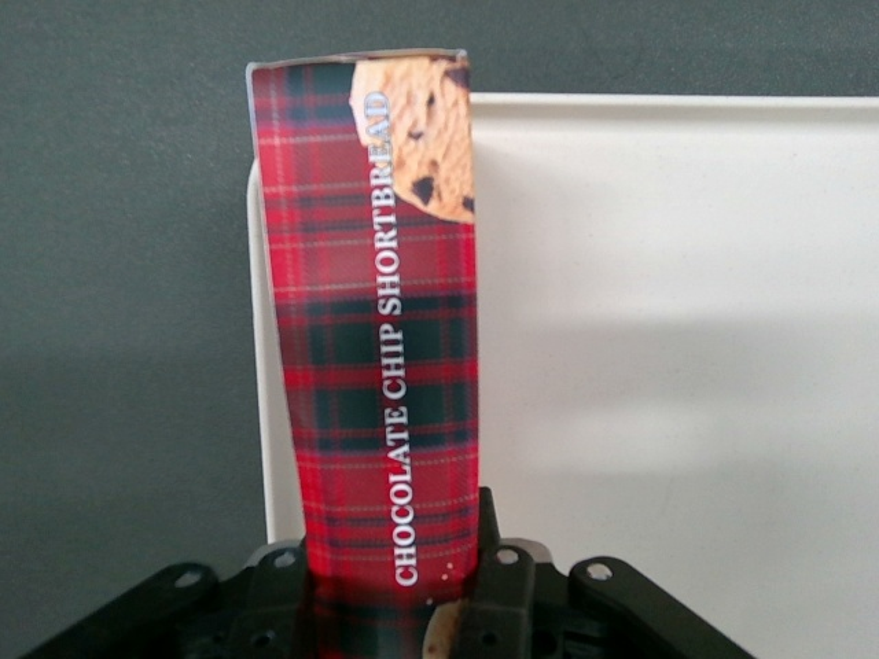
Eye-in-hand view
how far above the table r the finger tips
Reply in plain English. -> I'd estimate 37 millimetres.
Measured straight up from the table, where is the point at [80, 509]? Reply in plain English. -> It's 0 millimetres up.
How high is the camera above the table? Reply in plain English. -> The camera is at 190 millimetres.
